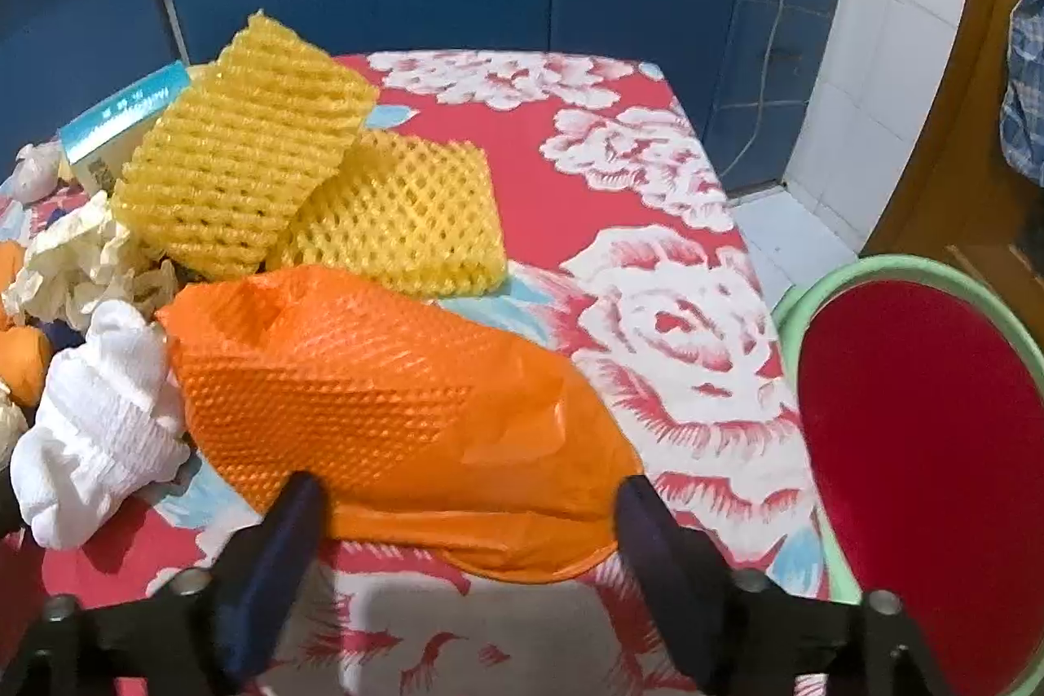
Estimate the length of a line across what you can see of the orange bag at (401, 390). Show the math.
Physical span ≈ 6.3 cm
Edge pixels: (349, 540), (431, 305)
Apparent span = √((431 - 349)² + (540 - 305)²) = 249 px
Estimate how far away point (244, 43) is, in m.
0.129
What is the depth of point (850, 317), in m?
0.220
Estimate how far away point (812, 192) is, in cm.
103.1
